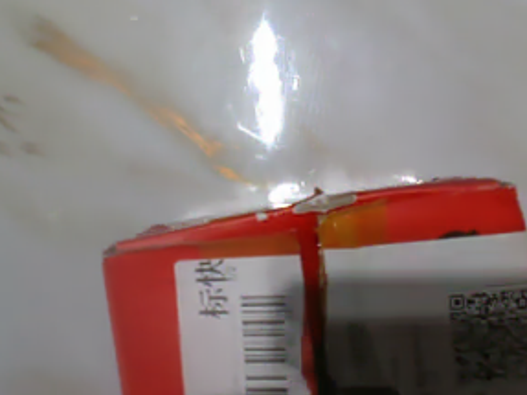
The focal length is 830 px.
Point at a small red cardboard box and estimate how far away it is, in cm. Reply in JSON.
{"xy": [215, 283], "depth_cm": 23.9}
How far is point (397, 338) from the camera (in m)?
0.23
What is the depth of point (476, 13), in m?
0.37
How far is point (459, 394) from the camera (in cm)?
23.5
